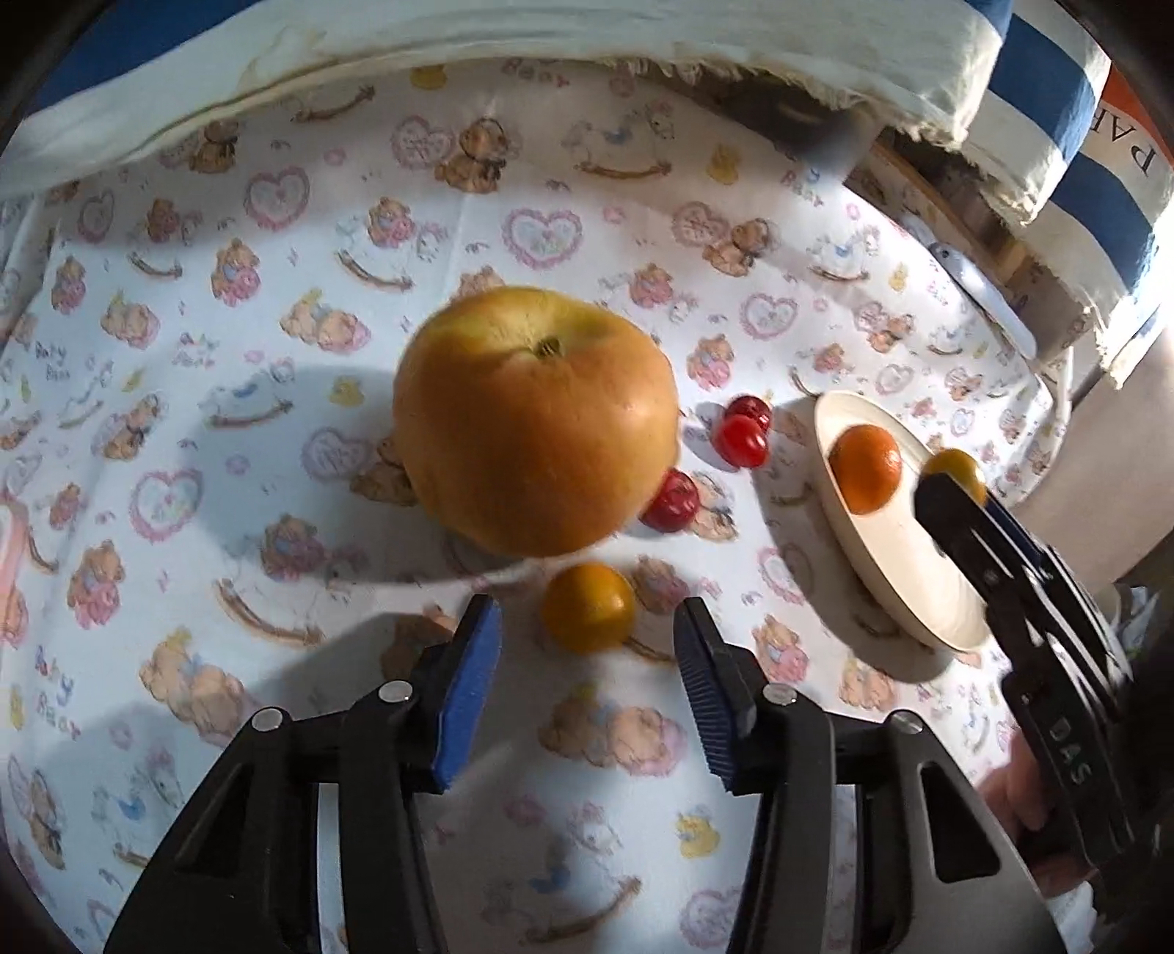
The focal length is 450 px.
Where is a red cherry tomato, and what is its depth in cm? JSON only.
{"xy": [672, 503], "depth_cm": 16.8}
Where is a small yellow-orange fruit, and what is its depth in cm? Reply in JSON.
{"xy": [588, 607], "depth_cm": 12.2}
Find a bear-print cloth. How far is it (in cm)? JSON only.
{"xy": [219, 294], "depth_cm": 15.2}
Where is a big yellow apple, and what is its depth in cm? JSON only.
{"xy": [535, 419], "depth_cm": 9.4}
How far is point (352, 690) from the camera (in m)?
0.106
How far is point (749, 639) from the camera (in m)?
0.161
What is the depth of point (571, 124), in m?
0.136
